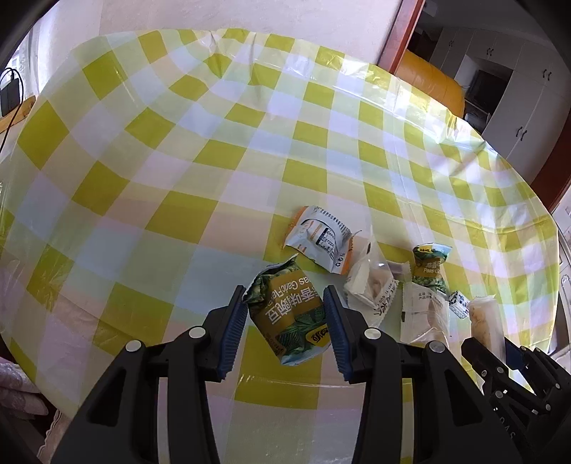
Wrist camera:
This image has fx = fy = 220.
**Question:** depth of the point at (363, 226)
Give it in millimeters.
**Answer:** The depth is 239 millimeters.

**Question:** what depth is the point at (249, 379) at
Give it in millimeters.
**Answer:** The camera is 122 millimeters from the point at (249, 379).

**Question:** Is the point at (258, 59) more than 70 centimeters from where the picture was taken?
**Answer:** nope

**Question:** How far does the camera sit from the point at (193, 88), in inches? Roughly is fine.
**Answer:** It's 11 inches away.

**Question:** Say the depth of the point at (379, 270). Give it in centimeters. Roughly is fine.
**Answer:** The point at (379, 270) sits about 16 centimeters away.

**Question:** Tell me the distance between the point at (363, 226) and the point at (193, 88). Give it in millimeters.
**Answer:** I'd say 337 millimeters.

